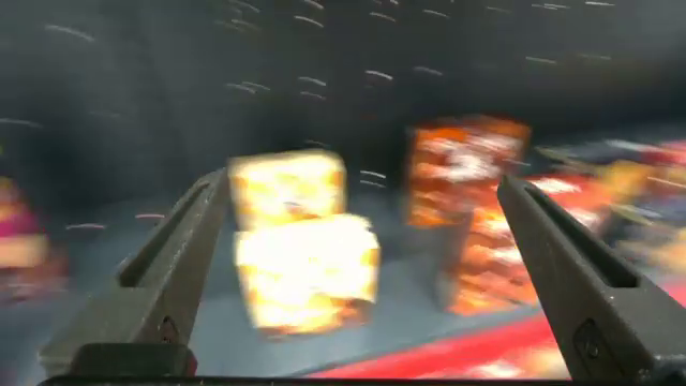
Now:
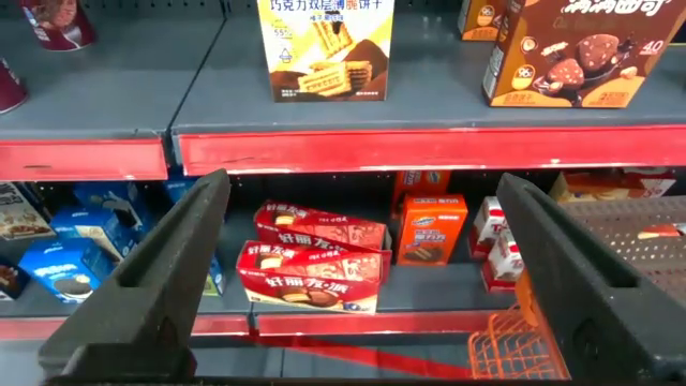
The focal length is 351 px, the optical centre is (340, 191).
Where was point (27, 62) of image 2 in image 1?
[25, 333]
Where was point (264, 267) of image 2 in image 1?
out of view
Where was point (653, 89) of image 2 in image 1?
hidden
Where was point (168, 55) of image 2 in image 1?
hidden
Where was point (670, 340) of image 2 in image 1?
on the gripper
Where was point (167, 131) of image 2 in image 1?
out of view
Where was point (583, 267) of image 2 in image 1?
on the gripper
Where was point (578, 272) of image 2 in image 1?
on the gripper
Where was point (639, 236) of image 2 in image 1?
out of view
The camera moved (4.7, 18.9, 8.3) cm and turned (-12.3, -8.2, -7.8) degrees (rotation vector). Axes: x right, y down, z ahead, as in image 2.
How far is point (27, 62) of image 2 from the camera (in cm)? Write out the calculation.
Same point in image 1: (25, 333)
Lens distortion: small
Without the rotation = (25, 333) rotated by (12.3, 8.2, 7.8) degrees = (108, 208)
Parallax in y = 208 - 62 = 146 px
Pixels from centre = 208 - 191 = 17 px
Depth = (focal length * move down - pixels from centre * move ahead) / parallax = (351 * 18.9 - 17 * 8.3) / 146 = (6633.9 - 141.1) / 146 = 6492.8 / 146 = 44.5 cm
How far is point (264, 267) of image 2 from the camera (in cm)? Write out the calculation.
Same point in image 1: out of view, so can't triangulate
Depth: about 57.5 cm
